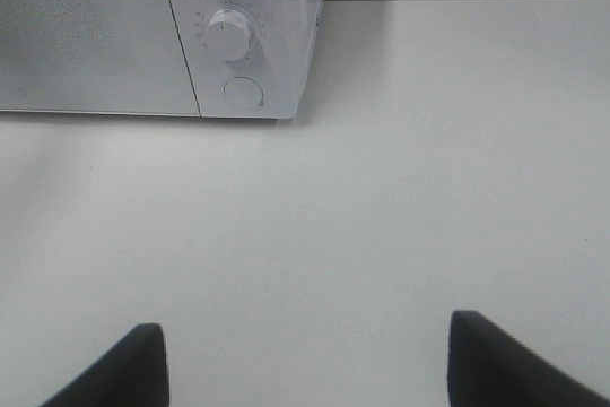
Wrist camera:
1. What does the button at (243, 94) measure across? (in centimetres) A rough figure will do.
I'd put it at 3 centimetres.
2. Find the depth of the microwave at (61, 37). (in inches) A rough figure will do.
Approximately 19 inches.
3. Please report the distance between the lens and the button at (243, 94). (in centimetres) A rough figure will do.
Approximately 50 centimetres.
